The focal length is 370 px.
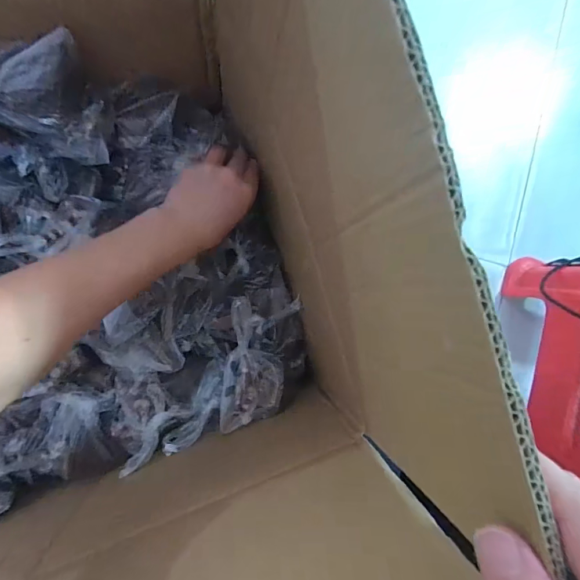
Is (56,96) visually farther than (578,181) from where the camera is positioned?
No

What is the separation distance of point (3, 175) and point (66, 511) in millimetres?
327

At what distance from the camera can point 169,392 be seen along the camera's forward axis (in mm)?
410

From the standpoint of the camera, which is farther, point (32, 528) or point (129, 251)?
point (32, 528)

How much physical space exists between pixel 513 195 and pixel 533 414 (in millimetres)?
361

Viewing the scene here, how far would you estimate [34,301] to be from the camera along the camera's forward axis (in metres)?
0.222

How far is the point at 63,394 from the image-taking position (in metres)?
0.397

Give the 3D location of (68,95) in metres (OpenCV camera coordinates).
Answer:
(-0.202, -0.177, 0.340)

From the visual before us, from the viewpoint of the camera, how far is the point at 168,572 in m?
0.230

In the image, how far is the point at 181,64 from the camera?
0.396 meters

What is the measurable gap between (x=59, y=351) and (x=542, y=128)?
92.5 cm

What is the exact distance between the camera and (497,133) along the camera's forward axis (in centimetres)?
86.5

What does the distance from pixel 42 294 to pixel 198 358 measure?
9.34 inches

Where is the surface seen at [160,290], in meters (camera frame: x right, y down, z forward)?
(-0.130, 0.000, 0.375)

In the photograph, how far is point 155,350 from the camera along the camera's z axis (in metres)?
0.393

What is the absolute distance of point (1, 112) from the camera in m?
0.320

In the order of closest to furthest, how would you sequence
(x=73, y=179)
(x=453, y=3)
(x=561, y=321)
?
(x=73, y=179), (x=561, y=321), (x=453, y=3)

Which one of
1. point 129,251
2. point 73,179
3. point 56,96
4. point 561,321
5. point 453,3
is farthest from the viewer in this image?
point 453,3

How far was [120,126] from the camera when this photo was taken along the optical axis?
39.2 cm

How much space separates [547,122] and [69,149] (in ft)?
2.825

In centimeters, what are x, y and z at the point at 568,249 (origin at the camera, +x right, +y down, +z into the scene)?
(53.9, -7.8, 72.1)

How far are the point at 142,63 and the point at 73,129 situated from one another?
10.1 cm
